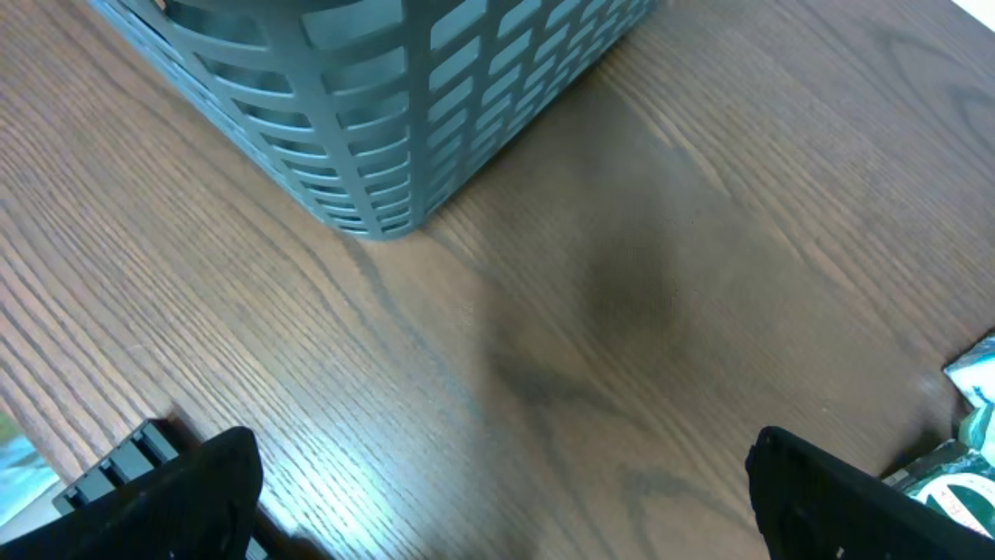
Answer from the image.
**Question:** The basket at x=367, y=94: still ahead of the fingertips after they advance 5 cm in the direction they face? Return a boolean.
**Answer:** True

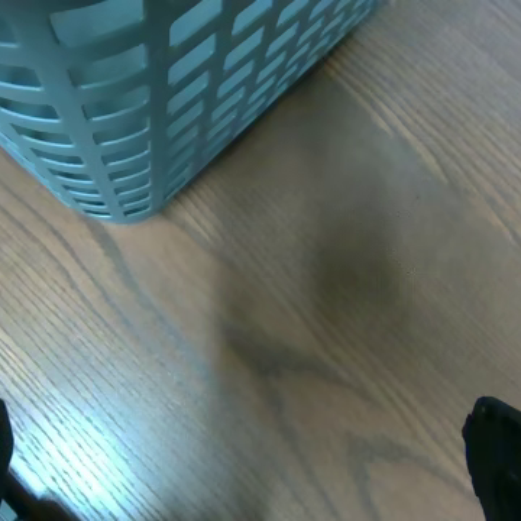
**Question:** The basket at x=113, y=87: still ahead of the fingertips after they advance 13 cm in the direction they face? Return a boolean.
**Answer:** False

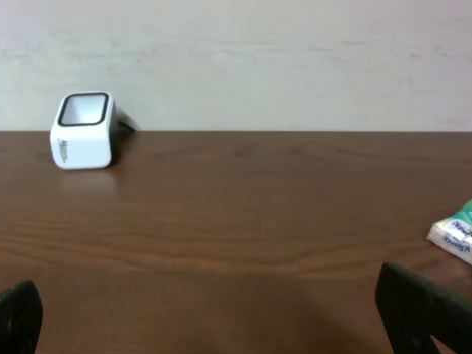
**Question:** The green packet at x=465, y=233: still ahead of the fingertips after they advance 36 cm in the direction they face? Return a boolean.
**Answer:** False

